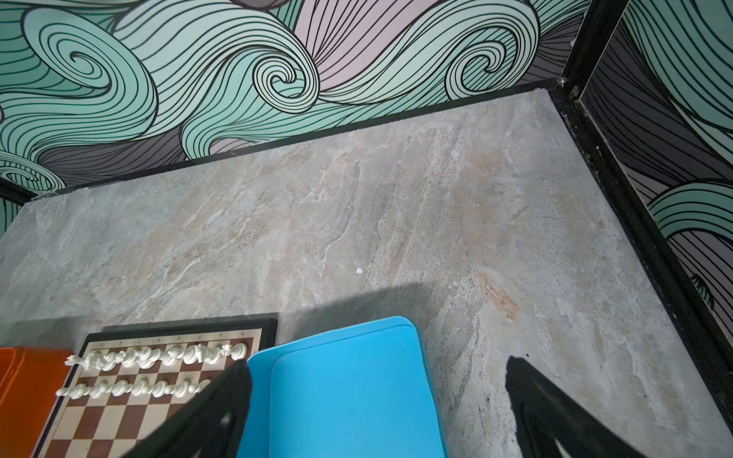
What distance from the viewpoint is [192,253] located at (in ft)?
1.37

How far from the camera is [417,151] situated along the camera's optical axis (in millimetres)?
414

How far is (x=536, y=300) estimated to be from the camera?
0.28 metres

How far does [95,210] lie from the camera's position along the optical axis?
0.53 m

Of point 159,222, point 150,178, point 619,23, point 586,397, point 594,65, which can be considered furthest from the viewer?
point 150,178

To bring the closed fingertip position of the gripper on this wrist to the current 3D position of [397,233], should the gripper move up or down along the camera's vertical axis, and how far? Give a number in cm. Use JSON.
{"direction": "up", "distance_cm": 4.0}

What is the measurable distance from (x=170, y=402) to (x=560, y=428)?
1.303ft

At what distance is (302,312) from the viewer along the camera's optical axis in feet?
1.09

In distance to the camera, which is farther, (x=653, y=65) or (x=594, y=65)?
(x=594, y=65)

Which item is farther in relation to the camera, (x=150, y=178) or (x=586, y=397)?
(x=150, y=178)

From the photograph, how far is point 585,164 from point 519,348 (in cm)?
24.5

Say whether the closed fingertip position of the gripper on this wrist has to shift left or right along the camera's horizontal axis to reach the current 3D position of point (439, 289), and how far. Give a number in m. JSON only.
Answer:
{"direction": "right", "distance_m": 0.077}

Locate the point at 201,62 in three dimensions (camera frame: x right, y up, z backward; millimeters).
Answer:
(-282, 244, -412)

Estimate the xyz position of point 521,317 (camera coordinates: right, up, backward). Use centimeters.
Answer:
(15.6, -9.3, -27.9)

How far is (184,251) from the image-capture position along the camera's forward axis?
0.42 meters

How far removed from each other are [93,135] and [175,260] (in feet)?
1.08

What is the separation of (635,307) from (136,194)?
0.80 m

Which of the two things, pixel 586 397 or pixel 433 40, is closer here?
pixel 586 397

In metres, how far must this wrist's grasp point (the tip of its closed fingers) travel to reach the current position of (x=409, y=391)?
0.21

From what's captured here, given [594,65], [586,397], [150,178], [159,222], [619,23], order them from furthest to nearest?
[150,178]
[159,222]
[594,65]
[619,23]
[586,397]

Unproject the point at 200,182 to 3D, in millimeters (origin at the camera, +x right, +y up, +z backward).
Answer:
(-338, 77, -494)

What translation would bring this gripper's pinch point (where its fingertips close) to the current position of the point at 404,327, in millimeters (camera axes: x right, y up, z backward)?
(33, -59, -200)

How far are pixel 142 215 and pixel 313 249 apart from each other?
373mm

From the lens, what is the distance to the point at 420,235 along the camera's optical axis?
349 mm

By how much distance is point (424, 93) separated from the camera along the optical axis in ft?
1.53

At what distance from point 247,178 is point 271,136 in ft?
0.35

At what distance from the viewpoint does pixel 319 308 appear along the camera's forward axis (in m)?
0.33
